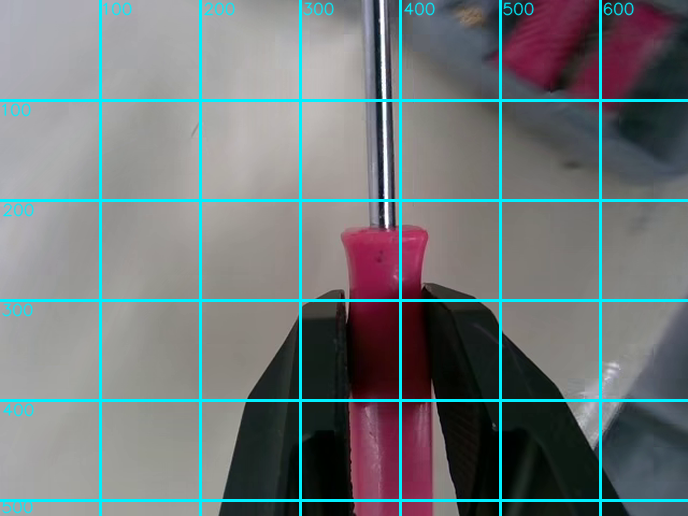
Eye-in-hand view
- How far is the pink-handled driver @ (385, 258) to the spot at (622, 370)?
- 0.123 m
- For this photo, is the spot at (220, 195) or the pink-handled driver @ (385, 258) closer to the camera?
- the pink-handled driver @ (385, 258)
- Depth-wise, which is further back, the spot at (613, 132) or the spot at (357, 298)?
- the spot at (613, 132)
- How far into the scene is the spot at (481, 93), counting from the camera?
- 0.158 m
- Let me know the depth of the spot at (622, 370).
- 0.157 m
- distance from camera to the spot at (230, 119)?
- 0.171 m
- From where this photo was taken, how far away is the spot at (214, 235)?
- 0.167 m
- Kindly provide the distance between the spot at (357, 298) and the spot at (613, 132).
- 0.127 m
